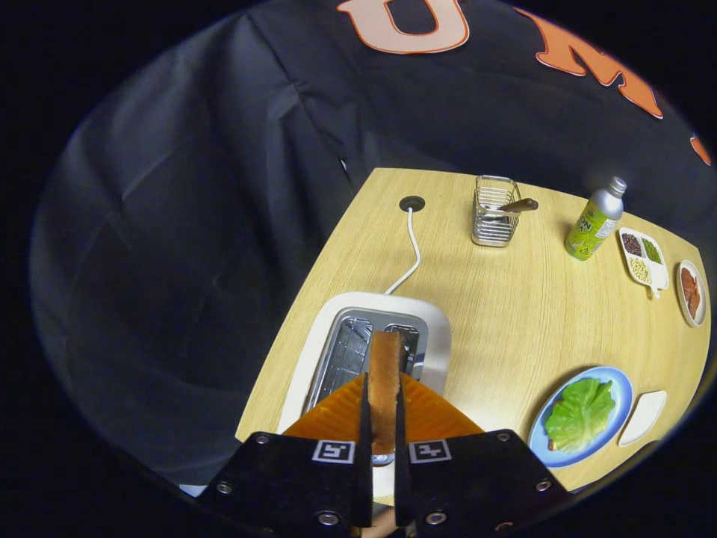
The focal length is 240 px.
Estimate how far the white toaster @ (x=340, y=336) lies from the spot at pixel (x=311, y=138) in the physical scene. (in inches) Just the number. 30.3
What depth does the camera see the spot at pixel (x=380, y=412) at? (in inches) Just the number. 3.9
Am I right that the wooden table @ (x=519, y=314) is closer to the camera than the white toaster @ (x=340, y=336), or not? No
Tell me the distance from the viewpoint to the spot at pixel (x=384, y=182). (in inches) Just the number. 23.5
